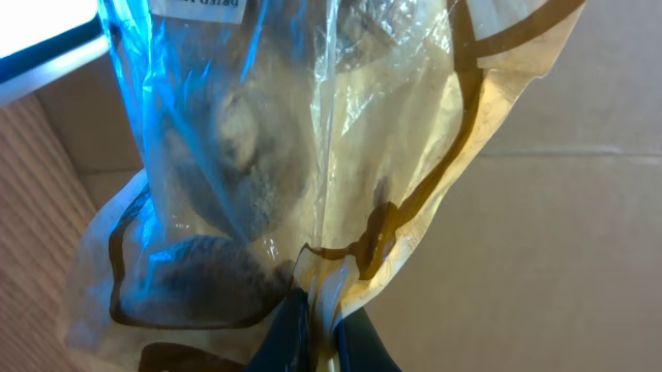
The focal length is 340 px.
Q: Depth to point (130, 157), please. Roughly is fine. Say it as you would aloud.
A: Twenty-three centimetres
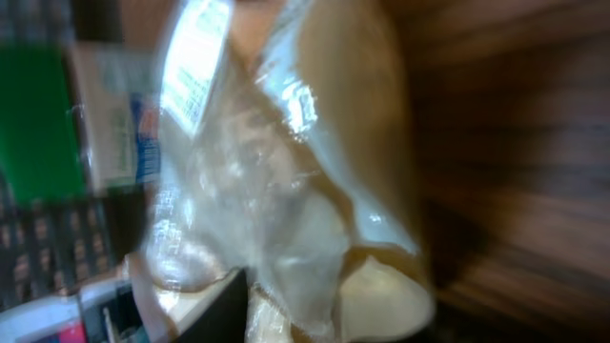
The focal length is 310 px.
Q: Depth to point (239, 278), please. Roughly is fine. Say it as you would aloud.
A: Eight centimetres
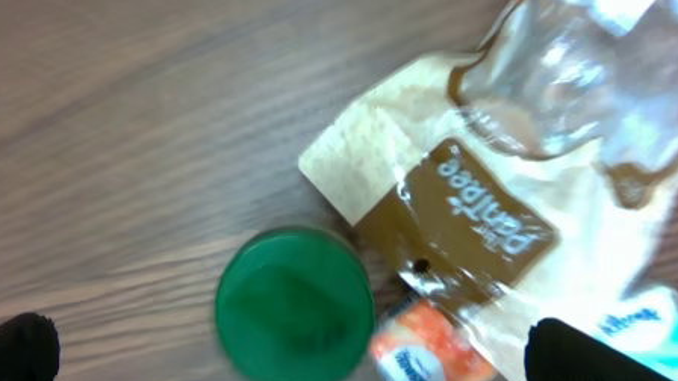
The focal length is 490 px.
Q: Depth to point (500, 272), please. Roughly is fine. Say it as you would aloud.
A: Twenty-four centimetres
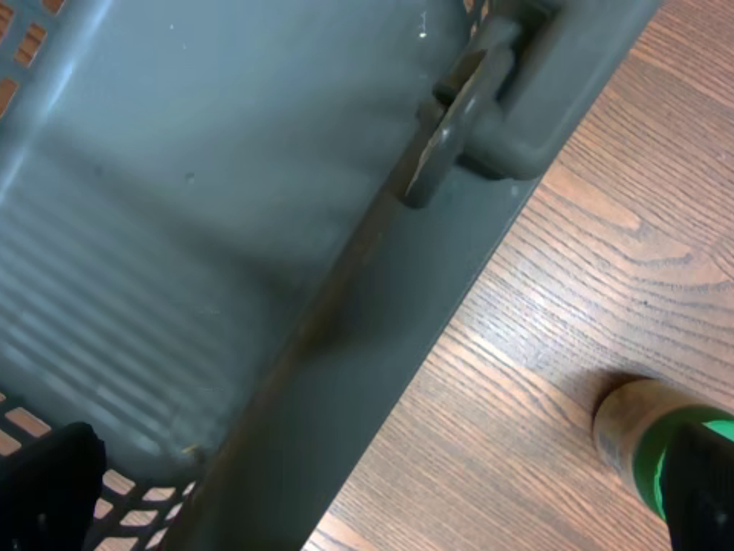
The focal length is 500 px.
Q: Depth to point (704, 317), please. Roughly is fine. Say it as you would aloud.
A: Thirty-two centimetres
